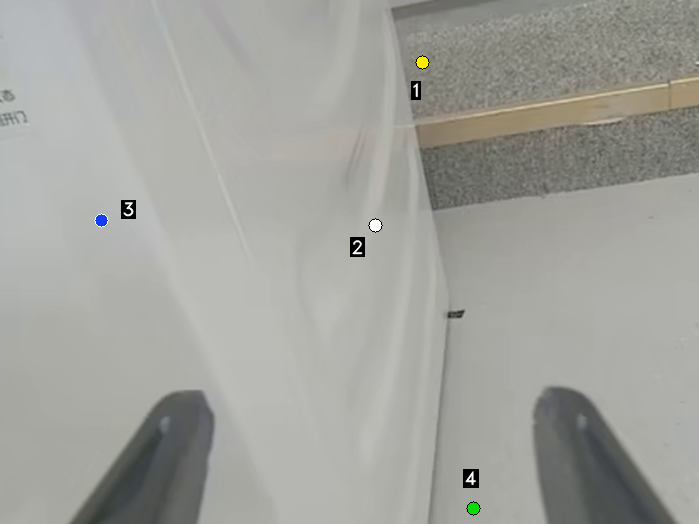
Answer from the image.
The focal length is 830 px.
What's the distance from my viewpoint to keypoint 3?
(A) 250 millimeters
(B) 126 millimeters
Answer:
A
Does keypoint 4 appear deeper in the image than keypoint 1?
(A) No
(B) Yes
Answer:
A
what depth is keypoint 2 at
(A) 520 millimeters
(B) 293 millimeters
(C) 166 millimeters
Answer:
A
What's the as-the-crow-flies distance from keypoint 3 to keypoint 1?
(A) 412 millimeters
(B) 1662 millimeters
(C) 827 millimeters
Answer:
C
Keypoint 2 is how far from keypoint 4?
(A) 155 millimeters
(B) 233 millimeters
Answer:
B
